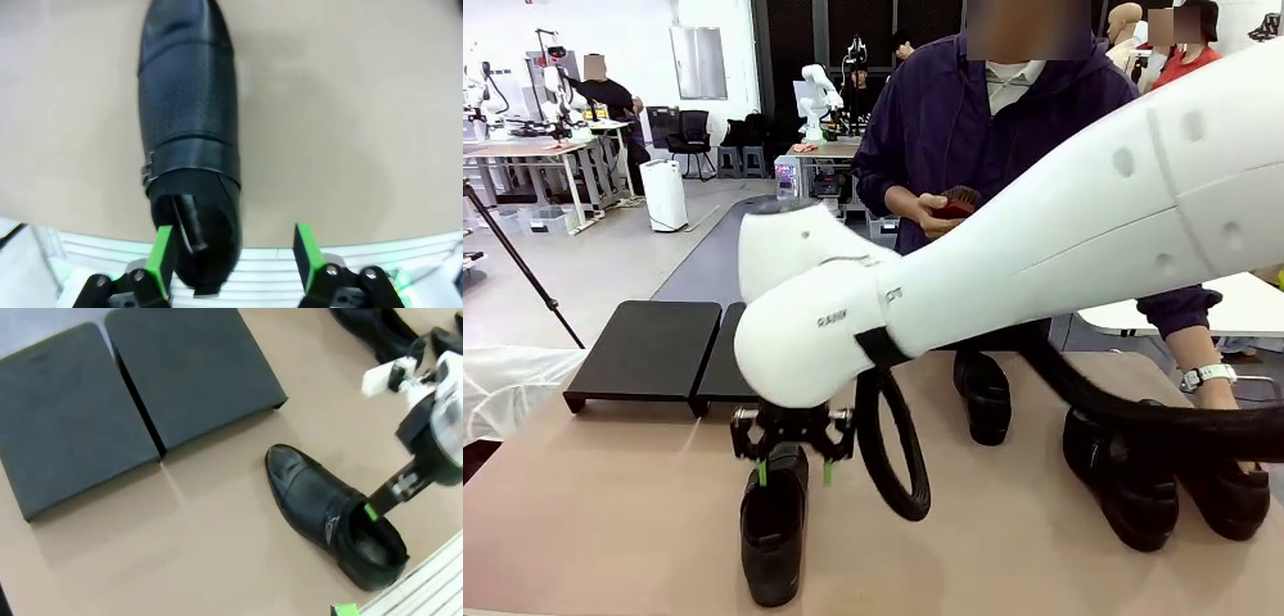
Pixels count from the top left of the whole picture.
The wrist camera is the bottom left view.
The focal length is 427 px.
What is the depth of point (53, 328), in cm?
196.9
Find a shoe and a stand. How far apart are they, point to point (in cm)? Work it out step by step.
Shoe: pixel (323, 504), depth ≈ 58.7 cm
Stand: pixel (129, 393), depth ≈ 63.7 cm
Difference in the image plane ≈ 33.2 cm
Depth difference = 63.7 − 58.7 = 5.0 cm
Total distance = √(difference in the image plane² + depth difference²) = √(33.2² + 5.0²) = 33.6 cm
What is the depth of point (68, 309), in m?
2.025
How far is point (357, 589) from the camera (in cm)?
60.9
